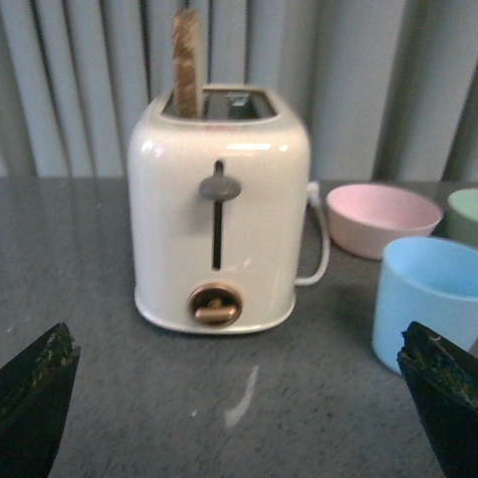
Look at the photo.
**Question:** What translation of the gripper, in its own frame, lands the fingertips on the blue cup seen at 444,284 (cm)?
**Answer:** Move 18.1 centimetres right, 10.6 centimetres down and 16.6 centimetres forward.

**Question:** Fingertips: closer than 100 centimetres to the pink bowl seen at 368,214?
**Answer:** yes

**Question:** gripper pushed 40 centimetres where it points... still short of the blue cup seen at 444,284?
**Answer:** no

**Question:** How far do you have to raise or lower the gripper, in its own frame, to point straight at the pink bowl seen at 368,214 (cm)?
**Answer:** Shift 14.2 centimetres down.

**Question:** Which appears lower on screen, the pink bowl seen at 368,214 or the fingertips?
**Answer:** The fingertips are lower in the frame.

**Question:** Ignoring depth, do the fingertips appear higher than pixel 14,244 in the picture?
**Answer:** No.

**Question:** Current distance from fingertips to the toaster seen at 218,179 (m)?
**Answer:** I estimate 0.138 metres.

